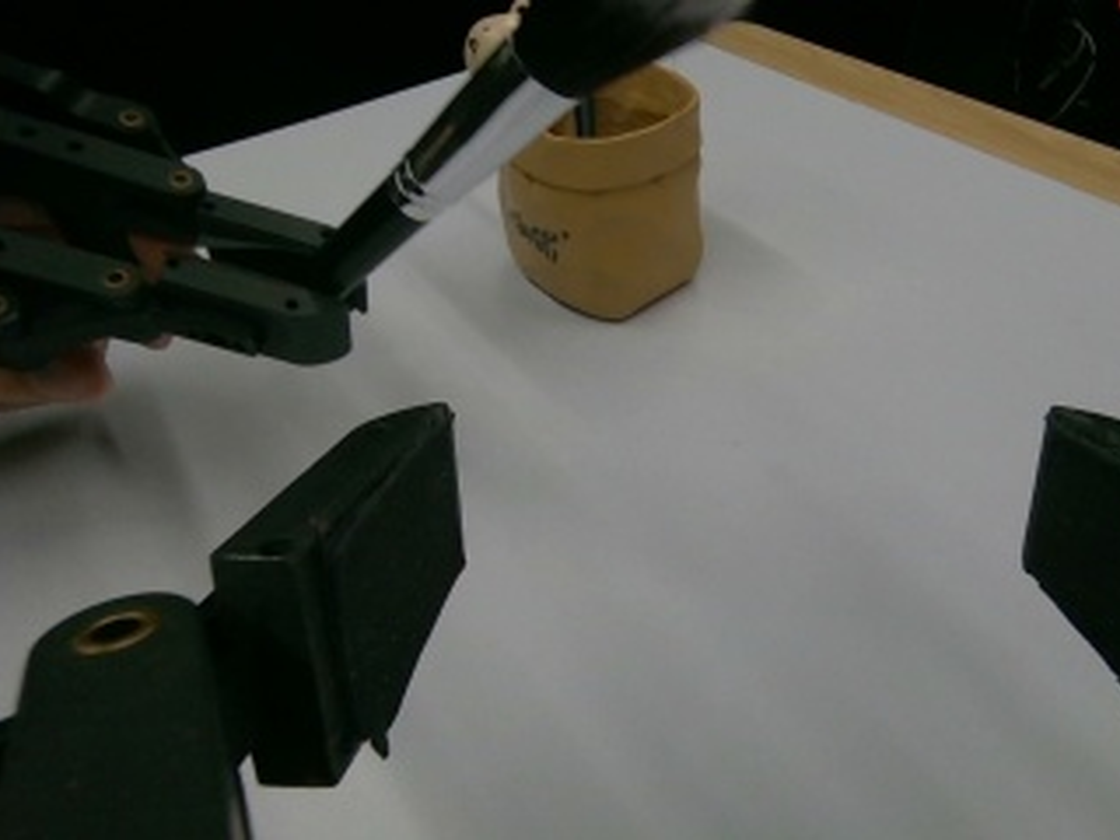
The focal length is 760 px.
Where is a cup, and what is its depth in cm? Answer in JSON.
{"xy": [600, 183], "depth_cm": 26.0}
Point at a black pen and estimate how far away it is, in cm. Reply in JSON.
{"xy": [481, 141], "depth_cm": 12.9}
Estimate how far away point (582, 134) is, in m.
0.29
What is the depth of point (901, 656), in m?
0.20
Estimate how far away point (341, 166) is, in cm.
40.0
